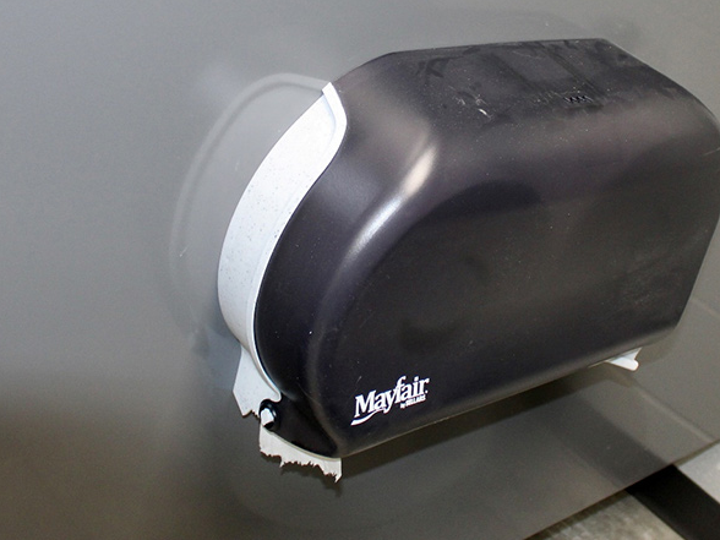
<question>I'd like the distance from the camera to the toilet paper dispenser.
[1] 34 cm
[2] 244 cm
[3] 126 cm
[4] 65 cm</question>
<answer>3</answer>
